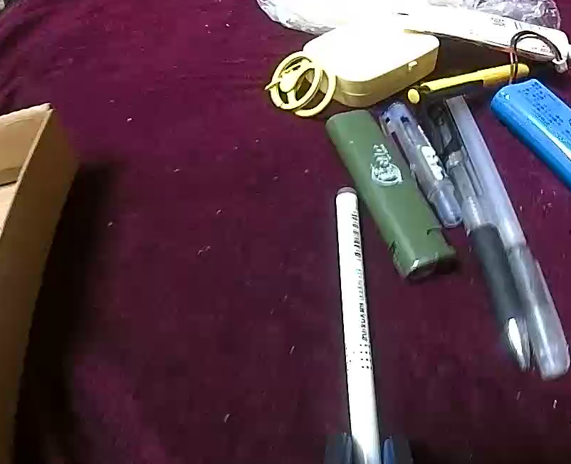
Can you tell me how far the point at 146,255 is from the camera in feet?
0.531

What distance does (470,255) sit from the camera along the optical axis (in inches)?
5.86

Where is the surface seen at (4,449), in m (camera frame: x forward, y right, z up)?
(0.108, -0.096, -0.062)

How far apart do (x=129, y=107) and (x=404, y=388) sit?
0.192 meters

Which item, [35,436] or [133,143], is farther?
[133,143]

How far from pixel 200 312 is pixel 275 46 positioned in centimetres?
16.6

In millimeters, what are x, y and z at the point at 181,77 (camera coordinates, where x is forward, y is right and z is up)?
(230, -59, 87)

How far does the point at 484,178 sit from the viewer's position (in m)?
0.162

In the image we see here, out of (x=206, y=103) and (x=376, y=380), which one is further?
(x=206, y=103)

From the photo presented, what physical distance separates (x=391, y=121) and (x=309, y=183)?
4.7 centimetres

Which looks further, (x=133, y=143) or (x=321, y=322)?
(x=133, y=143)

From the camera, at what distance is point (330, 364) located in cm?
13.1

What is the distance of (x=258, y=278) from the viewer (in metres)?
0.151

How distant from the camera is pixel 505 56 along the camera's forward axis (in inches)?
8.03

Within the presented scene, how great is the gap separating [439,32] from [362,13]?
46 millimetres

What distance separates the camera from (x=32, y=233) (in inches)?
5.80

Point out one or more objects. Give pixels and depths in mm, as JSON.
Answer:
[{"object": "blue battery pack", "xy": [559, 138], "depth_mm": 163}, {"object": "cream case", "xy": [371, 63], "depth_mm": 192}, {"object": "white pen", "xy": [354, 298], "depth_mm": 138}, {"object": "cardboard box", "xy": [8, 284], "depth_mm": 127}, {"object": "green lighter", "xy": [389, 191], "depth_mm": 155}]

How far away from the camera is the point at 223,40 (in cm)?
25.0
